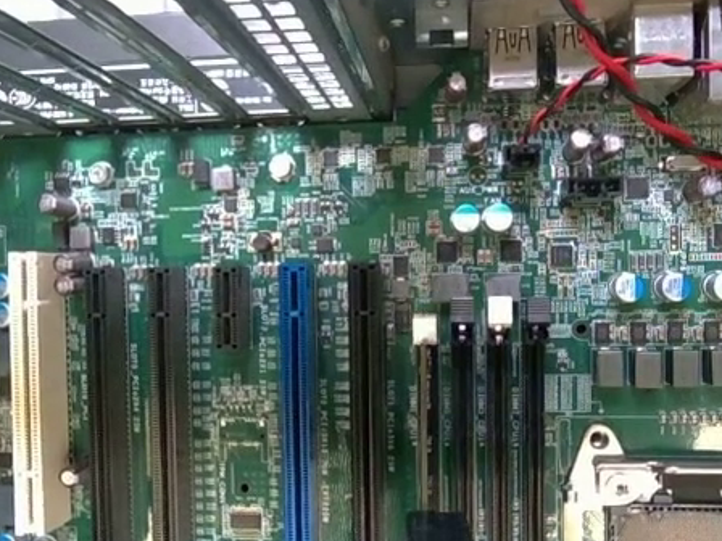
far object the surface at <239, 70> vs the surface at <489, 139>: surface at <489, 139>
far object the surface at <269, 538> vs the surface at <34, 82>: surface at <269, 538>
estimated depth of the surface at <534, 353> (centimeters): 17.9
the surface at <566, 317> range from camera (centimeters): 18.4
the surface at <295, 414> z-depth (centimeters): 18.8
